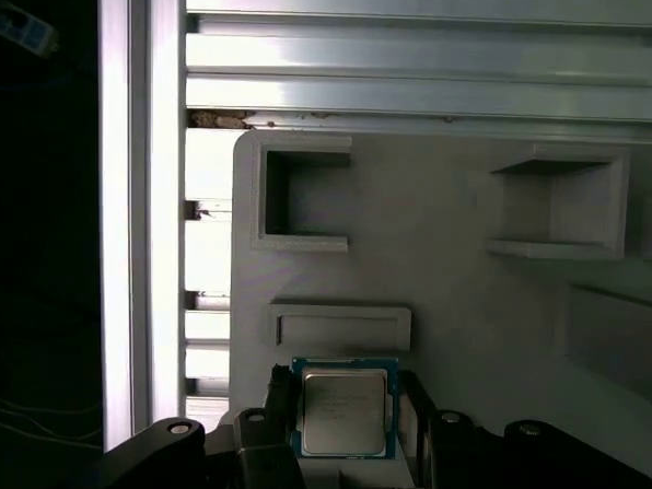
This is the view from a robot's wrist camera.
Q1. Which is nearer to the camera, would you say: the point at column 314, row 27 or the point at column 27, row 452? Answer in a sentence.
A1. The point at column 314, row 27 is nearer the lens.

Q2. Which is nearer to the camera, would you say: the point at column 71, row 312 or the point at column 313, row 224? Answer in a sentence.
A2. The point at column 313, row 224 is nearer the lens.

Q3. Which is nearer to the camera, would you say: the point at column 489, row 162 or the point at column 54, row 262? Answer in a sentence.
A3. The point at column 489, row 162 is nearer the lens.

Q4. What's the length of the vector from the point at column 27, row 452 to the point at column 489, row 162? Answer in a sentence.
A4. That's roughly 52.3 in.

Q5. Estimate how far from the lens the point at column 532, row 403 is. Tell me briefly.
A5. Approximately 7.4 in.

